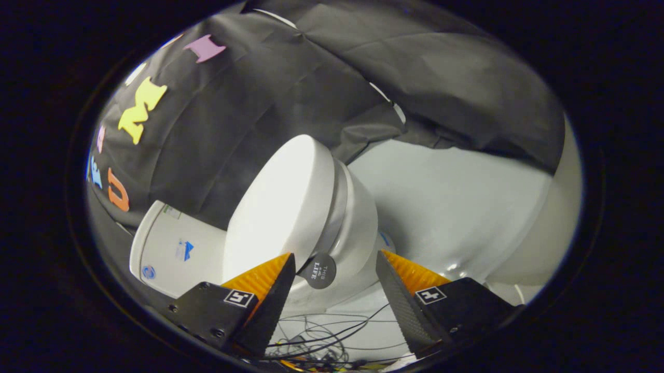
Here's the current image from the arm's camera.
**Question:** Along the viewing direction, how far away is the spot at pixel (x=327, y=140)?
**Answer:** Approximately 100.2 centimeters.

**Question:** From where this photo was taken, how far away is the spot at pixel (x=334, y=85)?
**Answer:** Approximately 70.8 centimeters.

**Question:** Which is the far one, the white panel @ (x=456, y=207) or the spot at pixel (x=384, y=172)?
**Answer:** The spot at pixel (x=384, y=172).

